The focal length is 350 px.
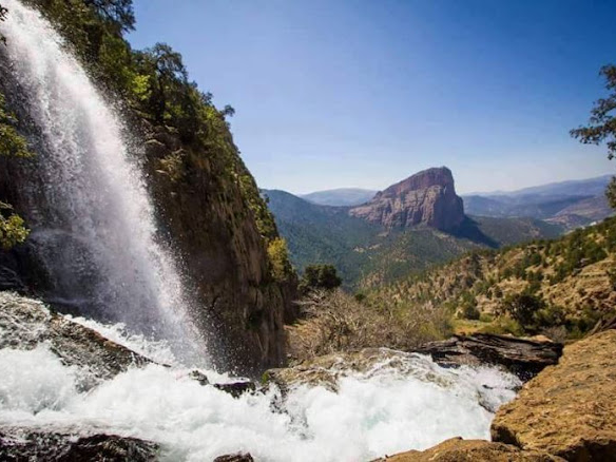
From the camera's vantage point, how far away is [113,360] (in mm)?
9645

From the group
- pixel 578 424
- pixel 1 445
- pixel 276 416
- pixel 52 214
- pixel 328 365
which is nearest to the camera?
pixel 1 445

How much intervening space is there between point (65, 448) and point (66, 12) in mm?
28646

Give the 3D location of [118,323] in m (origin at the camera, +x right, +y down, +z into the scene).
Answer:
(-9.83, 4.79, 17.86)

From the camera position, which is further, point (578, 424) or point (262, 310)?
point (262, 310)

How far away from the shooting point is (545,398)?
29.7 feet

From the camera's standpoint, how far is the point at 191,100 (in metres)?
30.5

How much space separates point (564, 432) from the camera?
690cm

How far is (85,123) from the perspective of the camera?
20.8m

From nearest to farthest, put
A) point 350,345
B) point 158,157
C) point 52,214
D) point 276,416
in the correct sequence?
point 276,416, point 52,214, point 158,157, point 350,345

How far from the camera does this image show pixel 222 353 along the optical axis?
2553 centimetres

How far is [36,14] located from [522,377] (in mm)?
34719

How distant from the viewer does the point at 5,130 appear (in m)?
7.75

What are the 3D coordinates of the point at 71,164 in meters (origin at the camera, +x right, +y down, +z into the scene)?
(-13.11, -3.70, 18.99)

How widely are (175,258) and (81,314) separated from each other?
7.60m

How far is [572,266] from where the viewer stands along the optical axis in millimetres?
74609

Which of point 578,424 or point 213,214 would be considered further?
point 213,214

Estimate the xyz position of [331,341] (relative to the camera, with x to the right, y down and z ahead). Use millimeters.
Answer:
(2308, 10920, 34661)

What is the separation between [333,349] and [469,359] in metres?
16.2

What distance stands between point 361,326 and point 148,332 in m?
23.0

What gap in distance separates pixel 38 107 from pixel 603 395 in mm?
25974

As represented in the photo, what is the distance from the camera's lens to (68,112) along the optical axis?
20105mm

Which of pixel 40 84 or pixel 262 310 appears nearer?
pixel 40 84
